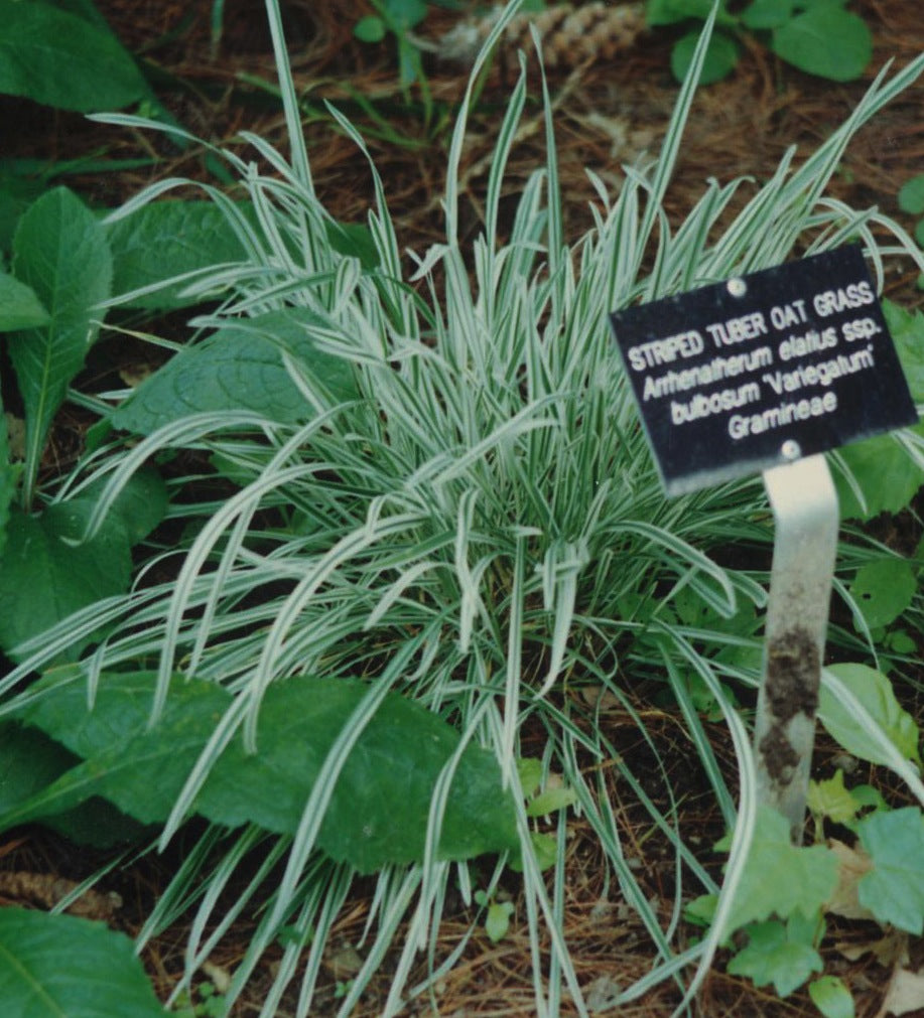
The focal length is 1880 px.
The broad green leaf at pixel <277, 765> appears at a camera distance of 29.4 inches.
At full length, the broad green leaf at pixel <277, 765> measures close to 7.8 inches.
The real width of the metal label stake at pixel <794, 631> is roughly 0.9 inches.
The estimated width of the black plant label sign is 3.8 inches.
The camera sees the black plant label sign at a depth of 27.5 inches.
The straight-line distance between the metal label stake at pixel <794, 631> and the broad green leaf at pixel <277, 765> is 8.2 inches.
